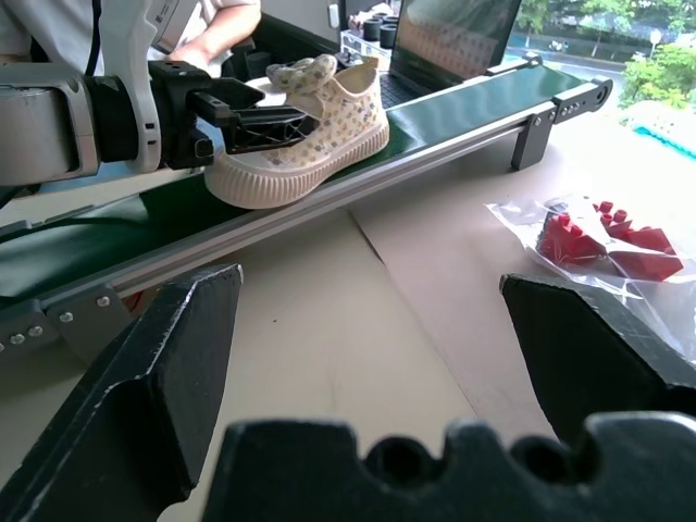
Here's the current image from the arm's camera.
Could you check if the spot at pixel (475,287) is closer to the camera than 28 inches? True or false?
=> true
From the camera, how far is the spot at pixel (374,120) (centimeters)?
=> 34.9 centimeters
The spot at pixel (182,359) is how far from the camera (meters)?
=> 0.065 meters
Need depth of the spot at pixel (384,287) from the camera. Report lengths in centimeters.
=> 32.7 centimeters
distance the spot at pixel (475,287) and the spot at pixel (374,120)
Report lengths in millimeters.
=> 155 millimeters
